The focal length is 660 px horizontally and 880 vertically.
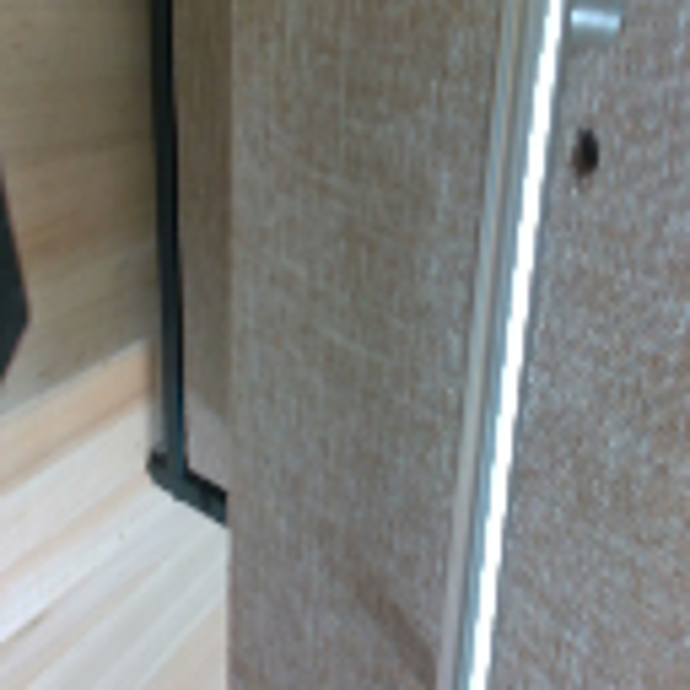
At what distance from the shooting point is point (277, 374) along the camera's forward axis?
0.680 ft

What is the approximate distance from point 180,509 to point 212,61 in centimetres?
27.3

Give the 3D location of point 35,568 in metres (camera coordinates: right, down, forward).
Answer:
(-0.202, 0.110, 0.437)

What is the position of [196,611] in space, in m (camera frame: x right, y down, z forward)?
(-0.131, 0.177, 0.590)

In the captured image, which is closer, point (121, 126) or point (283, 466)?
point (283, 466)

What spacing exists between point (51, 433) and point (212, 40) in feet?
0.701

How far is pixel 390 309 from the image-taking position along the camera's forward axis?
180 mm

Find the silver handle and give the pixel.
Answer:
(509, 353)

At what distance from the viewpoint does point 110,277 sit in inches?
17.85

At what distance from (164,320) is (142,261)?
1.37 inches

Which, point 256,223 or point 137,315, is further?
point 137,315

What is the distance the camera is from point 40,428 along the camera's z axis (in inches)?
16.71

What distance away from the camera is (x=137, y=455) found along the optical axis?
19.67 inches

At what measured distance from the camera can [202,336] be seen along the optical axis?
0.462m

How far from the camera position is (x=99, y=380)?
0.459 meters

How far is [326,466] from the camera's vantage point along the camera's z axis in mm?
201

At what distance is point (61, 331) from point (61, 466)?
2.71 inches
